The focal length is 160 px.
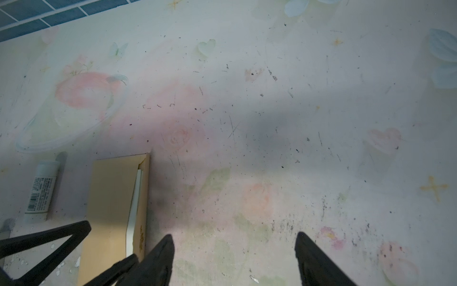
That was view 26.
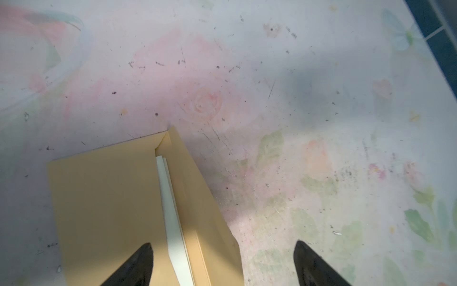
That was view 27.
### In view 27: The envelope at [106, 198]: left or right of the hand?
Left.

